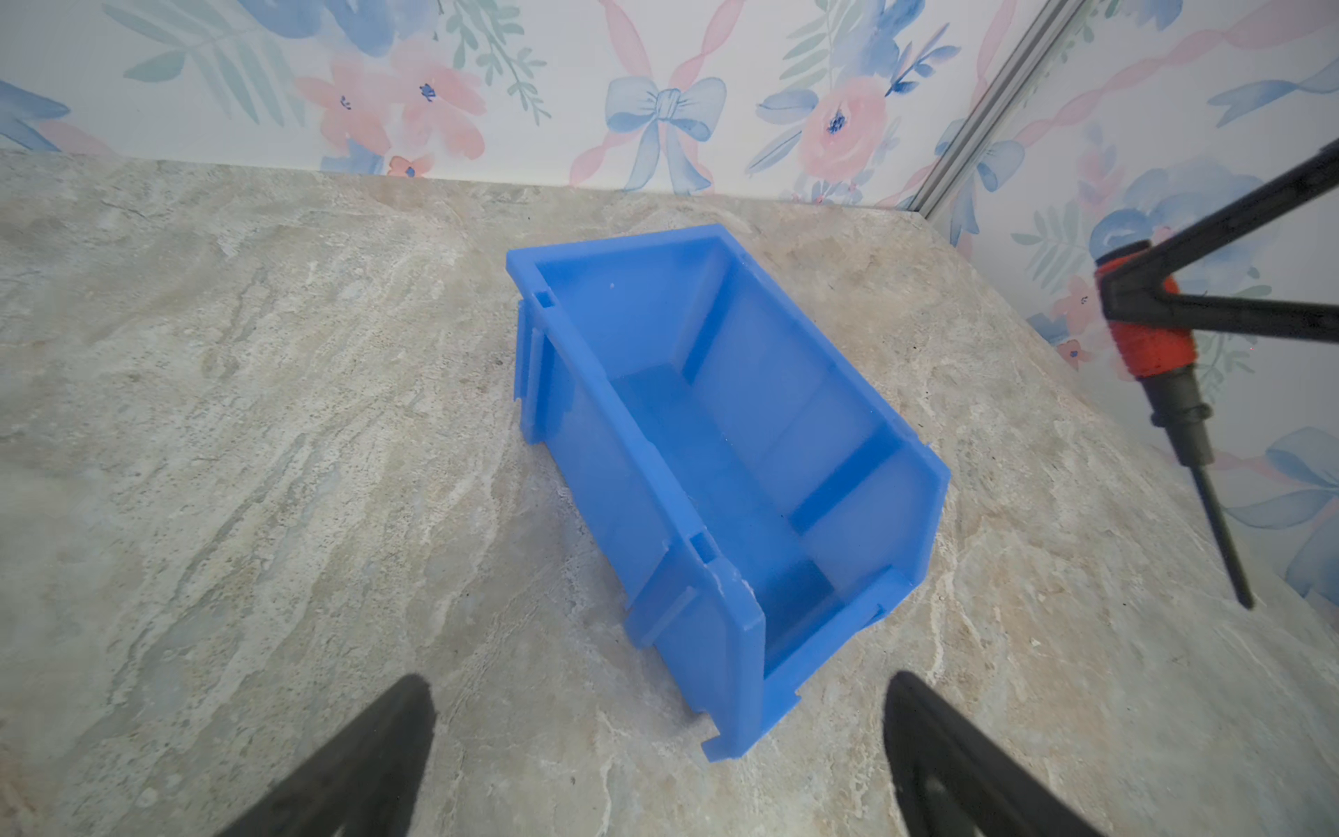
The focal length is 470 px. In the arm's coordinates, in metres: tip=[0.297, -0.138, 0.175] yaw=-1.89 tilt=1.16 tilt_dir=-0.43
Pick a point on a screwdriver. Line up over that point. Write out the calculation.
Screwdriver: at (1151, 347)
Spot straight below the gripper: (564, 779)
Error right in the picture ≈ 0.169 m
Error up in the picture ≈ 0.101 m
Picture right, in the arm's axes = (cos(yaw), sin(yaw)) = (cos(-1.89), sin(-1.89)) = (-0.314, -0.949)
Picture up, in the arm's axes = (-sin(yaw), cos(yaw)) = (0.949, -0.314)
Move = error right * picture right + error up * picture up = 0.169 * (-0.314, -0.949) + 0.101 * (0.949, -0.314) = (0.043, -0.192) m
Target = tip + move = (0.297, -0.138) + (0.043, -0.192) = (0.340, -0.330) m
Distance to move = sqrt(0.043^2 + (-0.192)^2) = 0.197 m
Lined up to begin with (within 0.02 m)? 0.197 >= 0.02, so no
